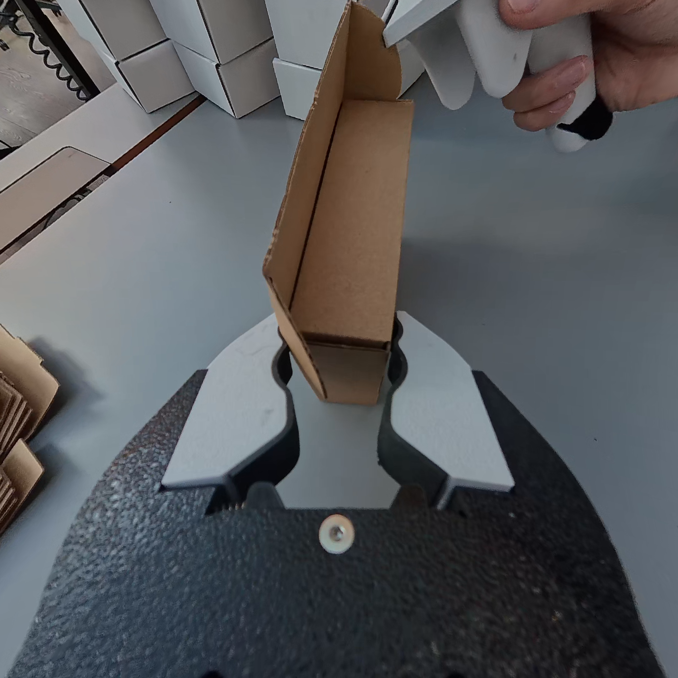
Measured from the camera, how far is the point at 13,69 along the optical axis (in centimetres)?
220.7

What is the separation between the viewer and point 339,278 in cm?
11.3

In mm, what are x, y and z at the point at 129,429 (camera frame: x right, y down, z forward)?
(-150, 65, 204)

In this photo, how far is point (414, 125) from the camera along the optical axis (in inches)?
12.64

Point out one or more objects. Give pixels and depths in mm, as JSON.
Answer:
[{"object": "grey table", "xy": [532, 293], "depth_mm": 219}, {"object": "narrow brown cardboard box", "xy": [348, 220], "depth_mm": 125}]

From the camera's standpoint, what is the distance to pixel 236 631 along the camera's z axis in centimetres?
3.9

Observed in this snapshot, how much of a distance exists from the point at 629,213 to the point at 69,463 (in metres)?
0.478

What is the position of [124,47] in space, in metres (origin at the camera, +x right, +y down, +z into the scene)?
(-0.250, -0.340, 0.332)

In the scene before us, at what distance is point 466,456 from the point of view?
2.59 inches

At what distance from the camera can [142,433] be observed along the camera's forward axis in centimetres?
7.1

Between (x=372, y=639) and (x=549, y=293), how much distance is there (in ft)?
0.819

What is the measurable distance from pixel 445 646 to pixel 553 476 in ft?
0.137

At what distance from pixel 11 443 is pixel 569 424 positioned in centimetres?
37.3

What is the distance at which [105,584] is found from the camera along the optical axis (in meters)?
0.046

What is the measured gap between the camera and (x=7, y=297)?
0.269 m

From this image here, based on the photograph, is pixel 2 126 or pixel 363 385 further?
pixel 2 126

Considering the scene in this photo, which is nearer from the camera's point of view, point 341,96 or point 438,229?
point 341,96

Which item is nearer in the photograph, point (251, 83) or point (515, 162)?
point (515, 162)
